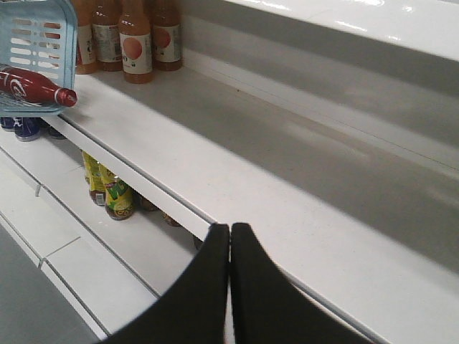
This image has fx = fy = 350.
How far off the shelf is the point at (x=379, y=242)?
about 0.0 in
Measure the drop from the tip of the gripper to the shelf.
about 9.3 in
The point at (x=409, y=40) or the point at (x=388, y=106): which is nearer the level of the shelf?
the point at (x=388, y=106)
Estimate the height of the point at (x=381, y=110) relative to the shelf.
about 2.9 in
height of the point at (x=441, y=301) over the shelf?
about 0.0 in
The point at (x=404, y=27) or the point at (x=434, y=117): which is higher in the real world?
the point at (x=404, y=27)
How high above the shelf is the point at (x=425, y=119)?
about 3.4 in
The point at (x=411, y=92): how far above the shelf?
about 4.6 in
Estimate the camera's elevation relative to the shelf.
about 13.0 in
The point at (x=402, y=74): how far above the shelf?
about 5.5 in
